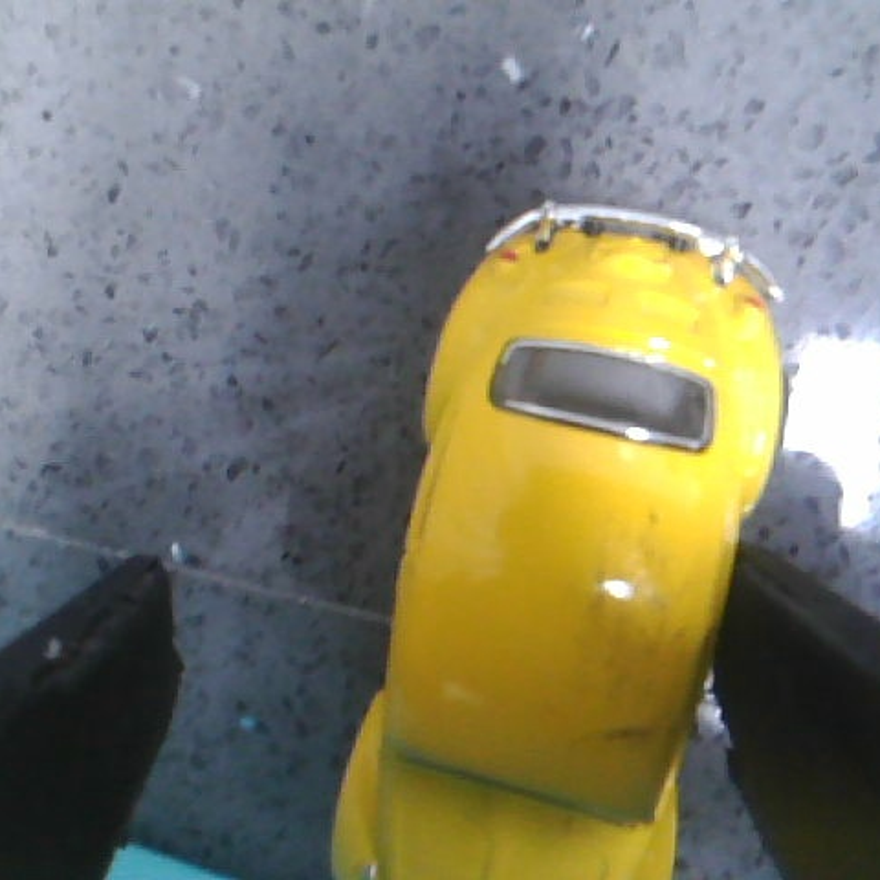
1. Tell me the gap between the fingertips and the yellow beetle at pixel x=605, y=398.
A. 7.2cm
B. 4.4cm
B.
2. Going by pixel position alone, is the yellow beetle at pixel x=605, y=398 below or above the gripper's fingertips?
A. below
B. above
B.
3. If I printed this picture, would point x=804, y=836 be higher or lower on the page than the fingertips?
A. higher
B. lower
B.
